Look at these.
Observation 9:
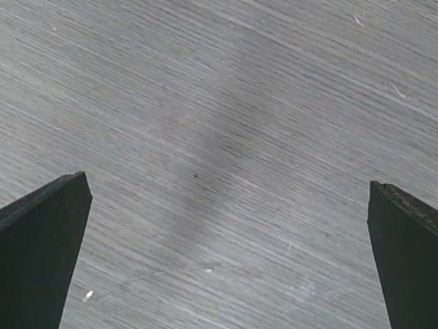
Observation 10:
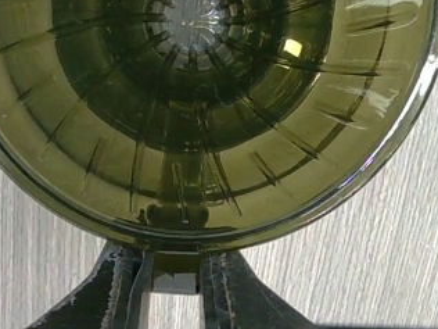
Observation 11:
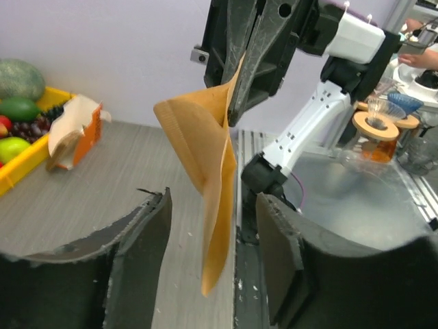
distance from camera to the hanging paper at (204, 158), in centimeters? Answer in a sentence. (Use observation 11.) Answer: The camera sees the hanging paper at (204, 158) at a depth of 12.6 centimetres.
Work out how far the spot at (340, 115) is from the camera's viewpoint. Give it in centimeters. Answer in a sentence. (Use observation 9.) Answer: From where the picture was taken, the spot at (340, 115) is about 30.0 centimetres away.
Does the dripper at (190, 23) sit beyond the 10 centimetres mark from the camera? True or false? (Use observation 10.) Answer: True.
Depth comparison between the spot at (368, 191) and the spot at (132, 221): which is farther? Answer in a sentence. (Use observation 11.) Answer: Between the spot at (368, 191) and the spot at (132, 221), the greater distance from the camera belongs to the spot at (368, 191).
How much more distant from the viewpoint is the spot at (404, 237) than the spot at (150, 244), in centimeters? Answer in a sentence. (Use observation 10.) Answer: The spot at (404, 237) is more remote from the camera than the spot at (150, 244) by 19.6 centimetres.
